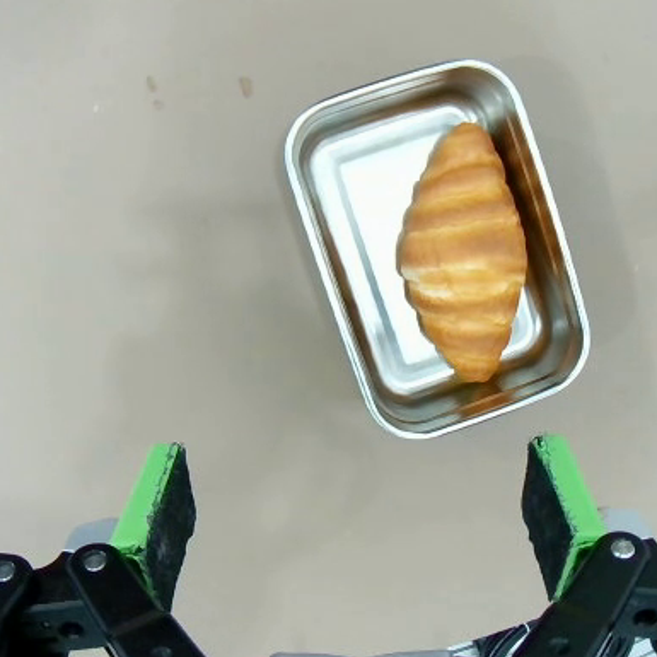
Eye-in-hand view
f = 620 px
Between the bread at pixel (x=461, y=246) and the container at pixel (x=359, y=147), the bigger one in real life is the container.
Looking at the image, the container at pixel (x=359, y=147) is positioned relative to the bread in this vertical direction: up.
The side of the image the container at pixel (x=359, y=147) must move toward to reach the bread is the right.
